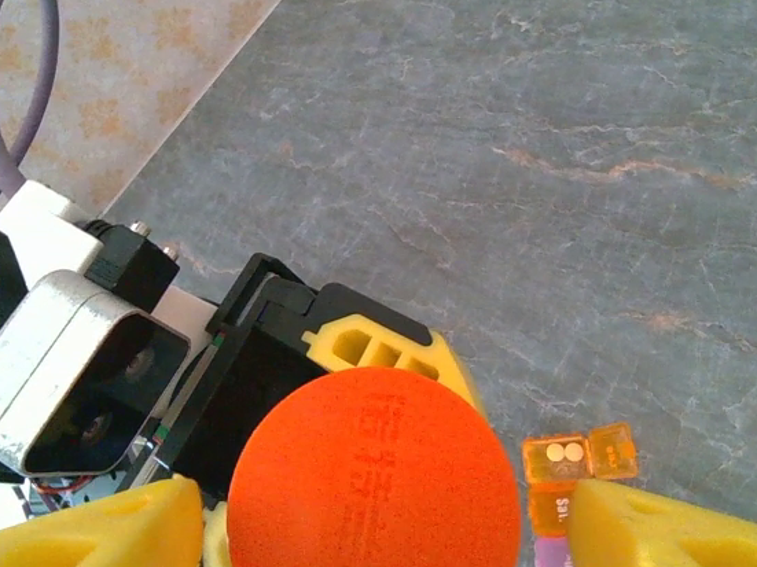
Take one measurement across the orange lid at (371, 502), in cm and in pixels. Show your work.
True size ≈ 4.7 cm
Endpoints: (230, 502), (518, 502)
Apparent size = 518 - 230 = 288 px
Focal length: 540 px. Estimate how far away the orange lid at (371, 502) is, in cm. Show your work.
Depth = focal length * true size / apparent size = 540 * 4.7 / 288 = 8.8 cm
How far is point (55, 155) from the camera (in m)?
0.653
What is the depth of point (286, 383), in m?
0.189
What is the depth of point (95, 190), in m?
0.710
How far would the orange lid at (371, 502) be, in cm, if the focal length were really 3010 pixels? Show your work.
Depth = focal length * true size / apparent size = 3010 * 4.7 / 288 = 49.1 cm
